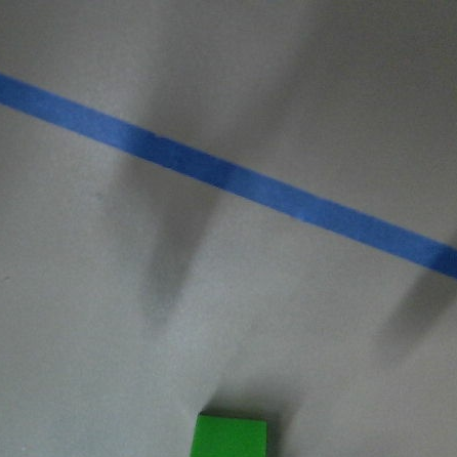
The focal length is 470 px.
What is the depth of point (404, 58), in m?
0.14
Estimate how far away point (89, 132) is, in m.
0.17
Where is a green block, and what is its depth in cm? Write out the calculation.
Pixel: (229, 454)
Opposite edges: (192, 452), (265, 455)
Apparent size = sqrt((265 - 192)^2 + (455 - 452)^2) = 73 px
Physical size ≈ 3.2 cm
Distance from the camera = focal length * physical size / apparent size = 470 * 3.2 / 73 = 20.6 cm
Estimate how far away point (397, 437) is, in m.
0.21
